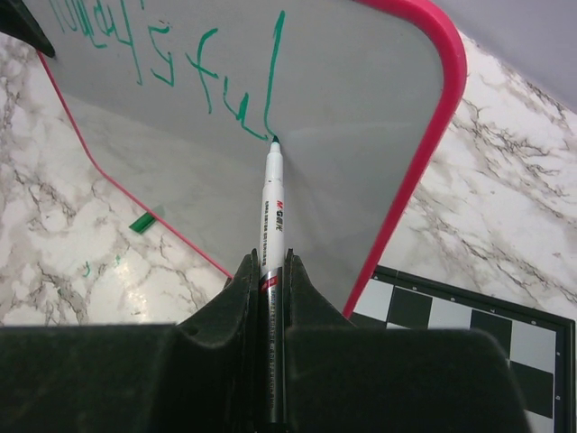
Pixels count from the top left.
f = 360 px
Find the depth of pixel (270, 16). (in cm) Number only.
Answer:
13.7
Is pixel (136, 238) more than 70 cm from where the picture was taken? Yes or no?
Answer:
No
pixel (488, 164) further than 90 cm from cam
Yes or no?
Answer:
No
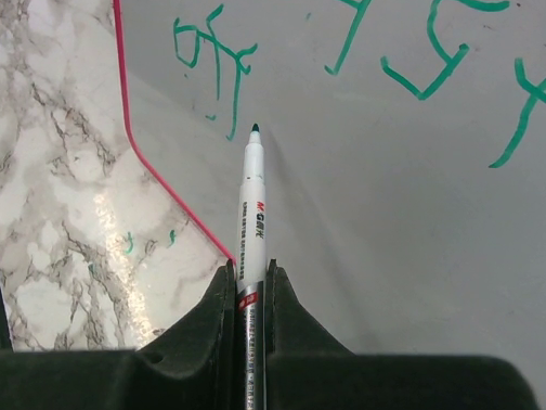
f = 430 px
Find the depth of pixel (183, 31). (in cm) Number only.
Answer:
23.0
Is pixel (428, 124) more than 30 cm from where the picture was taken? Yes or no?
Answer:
No
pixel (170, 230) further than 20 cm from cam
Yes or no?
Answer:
Yes
